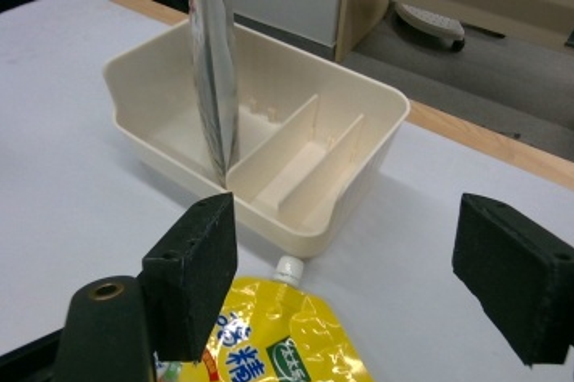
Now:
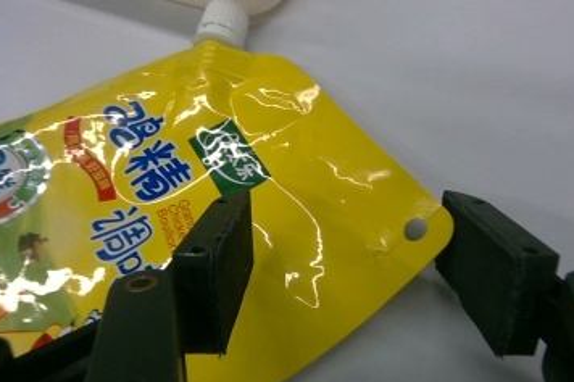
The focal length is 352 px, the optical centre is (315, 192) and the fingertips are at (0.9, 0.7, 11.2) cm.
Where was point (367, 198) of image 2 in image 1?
out of view
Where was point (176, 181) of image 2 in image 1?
[256, 374]
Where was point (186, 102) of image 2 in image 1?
[266, 321]
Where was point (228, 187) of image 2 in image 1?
out of view
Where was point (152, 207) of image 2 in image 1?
out of view
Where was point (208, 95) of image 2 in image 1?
[278, 319]
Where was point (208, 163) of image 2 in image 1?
[275, 365]
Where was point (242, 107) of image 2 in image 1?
[296, 329]
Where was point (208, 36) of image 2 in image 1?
[282, 279]
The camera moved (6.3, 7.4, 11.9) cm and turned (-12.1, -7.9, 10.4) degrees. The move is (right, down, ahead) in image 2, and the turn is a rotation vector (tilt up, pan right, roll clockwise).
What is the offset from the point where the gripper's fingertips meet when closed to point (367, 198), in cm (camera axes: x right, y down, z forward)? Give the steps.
Match in image 1: out of view, so can't triangulate
Depth ≈ 10.9 cm
Right of the camera = (x − centre x) × depth ÷ focal length = (367 − 315) × 10.9 ÷ 352 = 1.6 cm
Down from the camera = (y − centre y) × depth ÷ focal length = (198 − 192) × 10.9 ÷ 352 = 0.2 cm
From the fingertips = (right, down, depth) − fingertips = (1.6, 0.2, 10.9) − (0.9, 0.7, 11.2) = (0.7, -0.5, -0.3) cm
Between the fingers? yes
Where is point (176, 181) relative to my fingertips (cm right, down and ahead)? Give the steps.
Match in image 1: (256, 374)
Lens distortion: small
With the camera's turn undone = (256, 374) rotated by (12.1, 7.9, -10.4) degrees = (332, 290)
Shift in x = 332 − 176 = 156 px
Pixels from centre = 332 − 315 = 17 px
Depth = (focal length × move right − pixels from centre × move ahead) ÷ shift = (352 × 6.3 − 17 × 11.9) ÷ 156 = (2217.6 − 202.3) ÷ 156 = 2015.3 ÷ 156 = 12.9 cm
Right of the camera = (x − centre x) × depth ÷ focal length = (176 − 315) × 12.9 ÷ 352 = -5.1 cm
Down from the camera = (y − centre y) × depth ÷ focal length = (181 − 192) × 12.9 ÷ 352 = -0.4 cm
From the fingertips = (right, down, depth) − fingertips = (-5.1, -0.4, 12.9) − (0.9, 0.7, 11.2) = (-6.0, -1.1, 1.7) cm
Between the fingers? no
